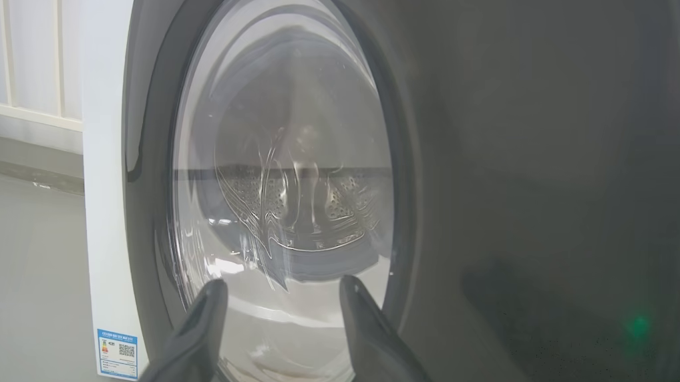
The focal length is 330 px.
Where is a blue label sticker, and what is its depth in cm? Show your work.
Position in the image: (118, 353)
Edge pixels: (96, 355), (137, 354)
Apparent size = sqrt((137 - 96)^2 + (355 - 354)^2) = 41 px
True size ≈ 7.1 cm
Depth = focal length * true size / apparent size = 330 * 7.1 / 41 = 57.1 cm
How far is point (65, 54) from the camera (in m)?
1.008
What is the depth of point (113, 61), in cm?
35.1
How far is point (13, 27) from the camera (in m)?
0.963
